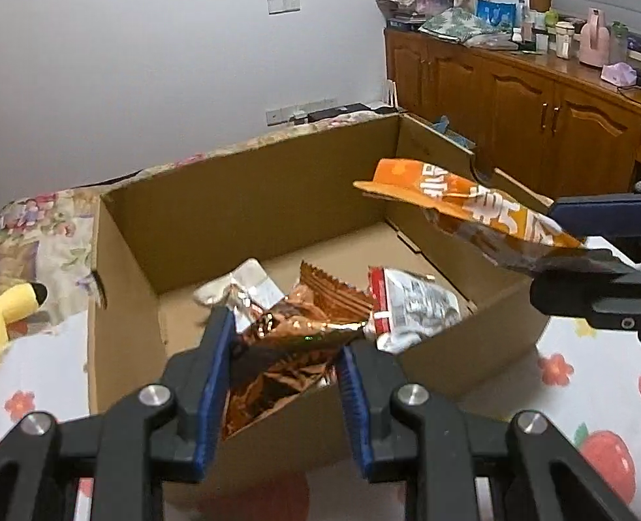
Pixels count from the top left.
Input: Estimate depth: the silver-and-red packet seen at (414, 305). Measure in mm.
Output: 318
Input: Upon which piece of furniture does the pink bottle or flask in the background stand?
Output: The pink container stands on top of the wooden cabinet.
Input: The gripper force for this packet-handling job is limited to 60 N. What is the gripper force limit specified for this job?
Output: 60 N.
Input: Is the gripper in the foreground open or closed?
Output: The gripper in the foreground is open.
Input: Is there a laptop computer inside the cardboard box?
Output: No, there is not.
